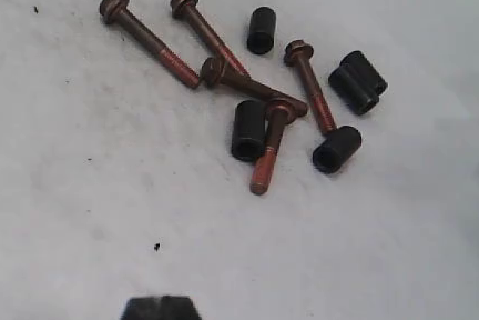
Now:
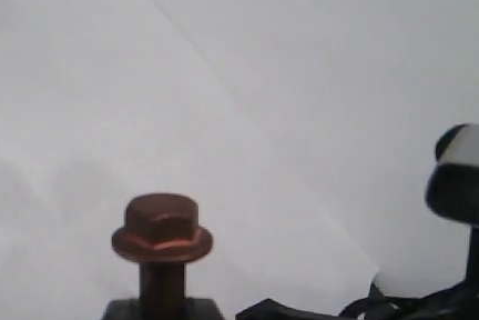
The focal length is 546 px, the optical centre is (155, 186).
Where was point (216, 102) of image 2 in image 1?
out of view
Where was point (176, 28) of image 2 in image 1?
out of view
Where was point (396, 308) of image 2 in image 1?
moved
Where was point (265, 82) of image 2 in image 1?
out of view
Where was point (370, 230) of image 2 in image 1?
out of view
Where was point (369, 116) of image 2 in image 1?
out of view
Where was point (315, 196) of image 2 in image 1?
out of view
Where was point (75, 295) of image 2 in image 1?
[349, 31]
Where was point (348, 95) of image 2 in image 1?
out of view
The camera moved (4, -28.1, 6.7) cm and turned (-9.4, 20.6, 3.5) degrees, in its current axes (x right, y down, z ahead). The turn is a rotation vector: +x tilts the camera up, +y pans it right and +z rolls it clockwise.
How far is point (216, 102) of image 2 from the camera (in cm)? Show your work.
Same point in image 1: out of view, so can't triangulate
Estimated depth ≈ 62.7 cm
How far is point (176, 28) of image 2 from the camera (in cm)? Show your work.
Same point in image 1: out of view, so can't triangulate
Estimated depth ≈ 65.9 cm
